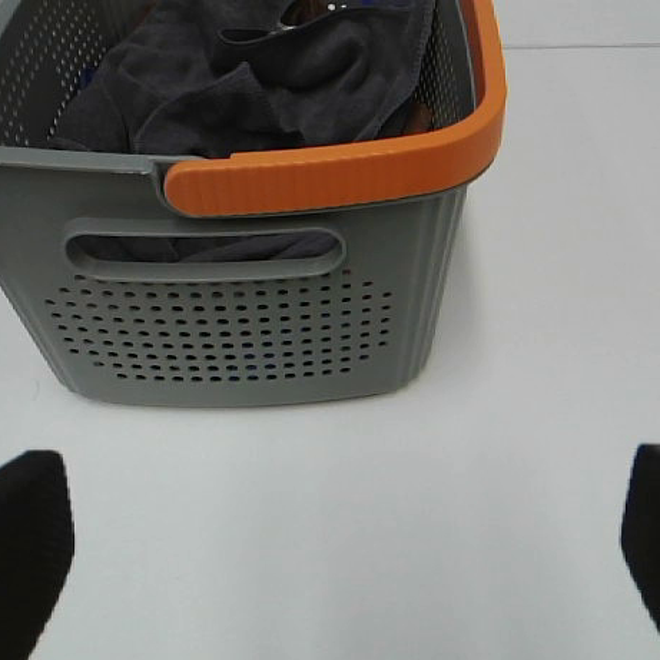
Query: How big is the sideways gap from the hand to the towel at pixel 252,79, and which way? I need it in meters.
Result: Probably 0.055m to the left.
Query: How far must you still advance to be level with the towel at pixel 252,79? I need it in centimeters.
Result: I'd say 36.7cm.
